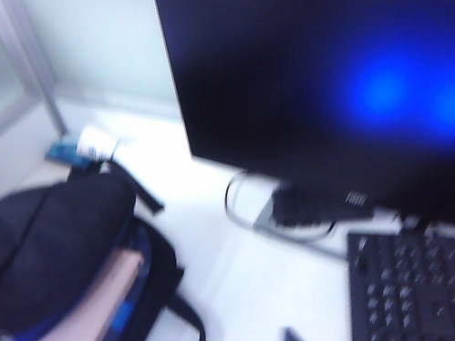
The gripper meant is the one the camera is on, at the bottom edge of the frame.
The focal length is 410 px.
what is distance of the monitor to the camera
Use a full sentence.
The range from the camera to the monitor is 460 mm.
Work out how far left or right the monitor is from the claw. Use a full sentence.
The lateral offset of the monitor from the gripper fingertips is 151 mm right.
